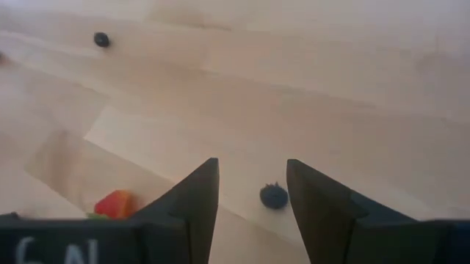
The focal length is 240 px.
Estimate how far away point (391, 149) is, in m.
0.13
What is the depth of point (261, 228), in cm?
13.1
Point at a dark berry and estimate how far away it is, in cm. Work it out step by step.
Location: (273, 196)
Edges: (271, 183), (276, 209)
Apparent size = √((276 − 271)² + (209 − 183)²) = 26 px
Physical size ≈ 1.5 cm
Depth = focal length × physical size ÷ apparent size = 240 × 1.5 ÷ 26 = 13.8 cm
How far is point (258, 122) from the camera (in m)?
0.16
